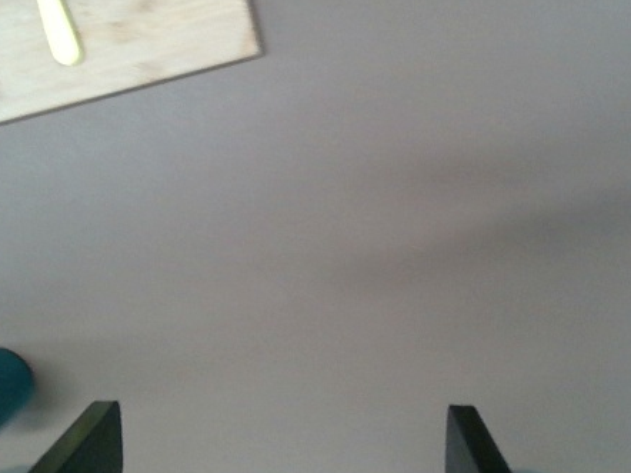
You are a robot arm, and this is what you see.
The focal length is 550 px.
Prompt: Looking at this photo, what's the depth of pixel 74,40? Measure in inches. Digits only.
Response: 19

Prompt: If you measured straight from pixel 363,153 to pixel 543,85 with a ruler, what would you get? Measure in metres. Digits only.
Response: 0.17

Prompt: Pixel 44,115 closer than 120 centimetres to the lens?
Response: yes

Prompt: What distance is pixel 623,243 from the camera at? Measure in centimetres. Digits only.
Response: 50

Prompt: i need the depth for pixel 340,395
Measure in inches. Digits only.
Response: 22

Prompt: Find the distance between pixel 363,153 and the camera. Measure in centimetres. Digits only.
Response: 50

